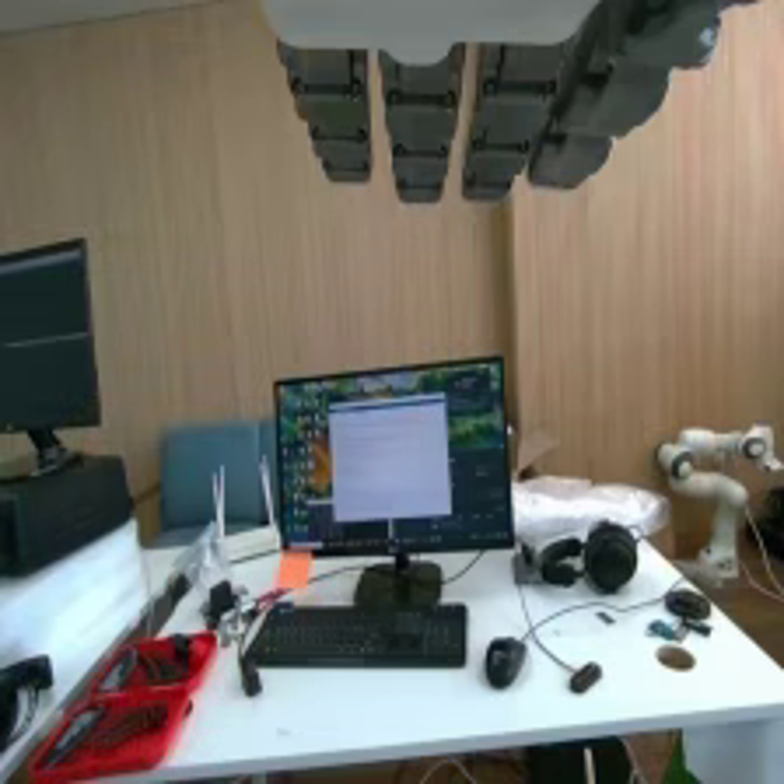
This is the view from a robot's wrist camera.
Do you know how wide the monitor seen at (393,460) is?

20.6 inches

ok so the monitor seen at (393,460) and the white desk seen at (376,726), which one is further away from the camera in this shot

The monitor is further away.

